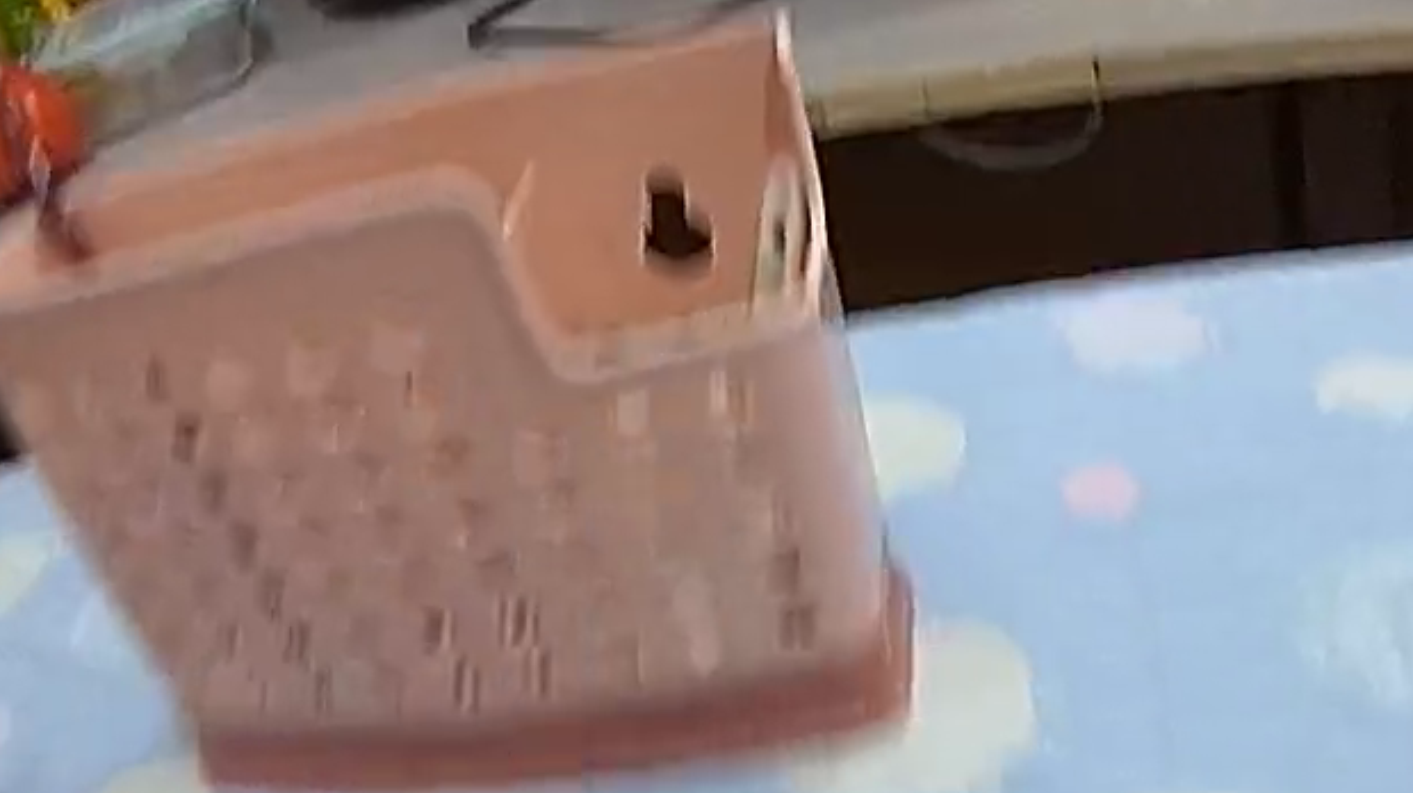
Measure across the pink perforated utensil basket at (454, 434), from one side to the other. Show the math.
Physical size ≈ 15.5 cm
Edges: (359, 112), (502, 781)
Apparent size = √((502 − 359)² + (781 − 112)²) = 684 px
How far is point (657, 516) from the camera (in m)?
0.278
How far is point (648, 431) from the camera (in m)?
0.266
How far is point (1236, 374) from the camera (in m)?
0.386
